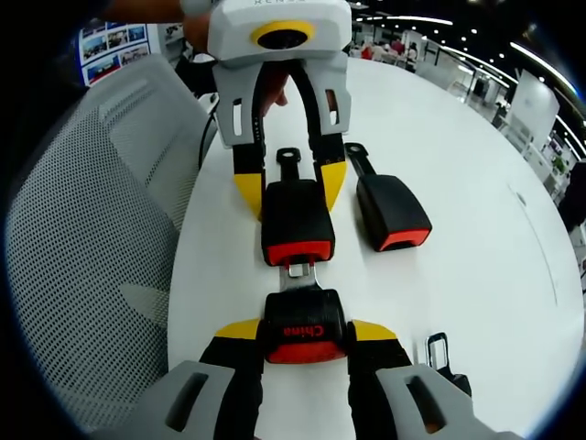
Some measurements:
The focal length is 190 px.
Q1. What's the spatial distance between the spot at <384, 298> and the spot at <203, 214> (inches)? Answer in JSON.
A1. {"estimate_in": 7.7}

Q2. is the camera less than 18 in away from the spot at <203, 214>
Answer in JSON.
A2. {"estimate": true}

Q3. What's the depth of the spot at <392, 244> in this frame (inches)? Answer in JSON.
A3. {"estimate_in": 6.4}

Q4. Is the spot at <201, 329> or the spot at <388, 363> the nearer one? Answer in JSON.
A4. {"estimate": "spot at <388, 363>"}

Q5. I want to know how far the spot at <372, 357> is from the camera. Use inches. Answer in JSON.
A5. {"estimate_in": 2.6}

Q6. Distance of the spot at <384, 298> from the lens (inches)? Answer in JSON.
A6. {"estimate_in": 5.7}

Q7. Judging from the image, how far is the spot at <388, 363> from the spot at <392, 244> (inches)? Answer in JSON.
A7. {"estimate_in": 4.7}

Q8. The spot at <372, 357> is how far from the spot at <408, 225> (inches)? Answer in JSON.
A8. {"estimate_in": 4.4}

